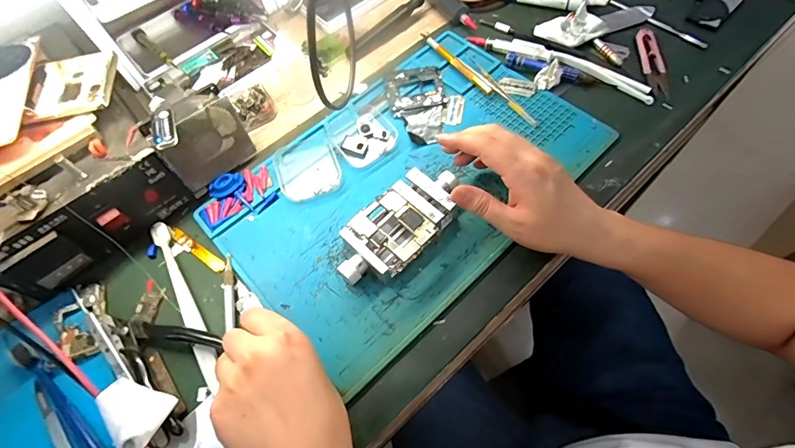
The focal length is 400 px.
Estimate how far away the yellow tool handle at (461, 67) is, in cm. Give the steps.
Edges: (423, 33), (492, 92)
Actual span ≈ 11.0 cm
Span in pixels = √((492 − 423)² + (92 − 33)²) = 91 px
Depth = focal length × actual span / span in pixels = 400 × 11.0 / 91 = 48.4 cm
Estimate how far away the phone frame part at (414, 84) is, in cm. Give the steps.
Edges: (386, 96), (442, 82)
Actual span ≈ 6.8 cm
Span in pixels = √((442 − 386)² + (96 − 82)²) = 58 px
Depth = focal length × actual span / span in pixels = 400 × 6.8 / 58 = 46.9 cm
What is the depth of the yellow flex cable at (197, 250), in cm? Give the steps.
Edges: (169, 228), (225, 268)
Actual span ≈ 6.8 cm
Span in pixels = √((225 − 169)² + (268 − 228)²) = 69 px
Depth = focal length × actual span / span in pixels = 400 × 6.8 / 69 = 39.4 cm
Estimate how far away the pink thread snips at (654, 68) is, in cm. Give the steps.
Edges: (643, 27), (665, 100)
Actual span ≈ 8.8 cm
Span in pixels = √((665 − 643)² + (100 − 27)²) = 76 px
Depth = focal length × actual span / span in pixels = 400 × 8.8 / 76 = 46.3 cm
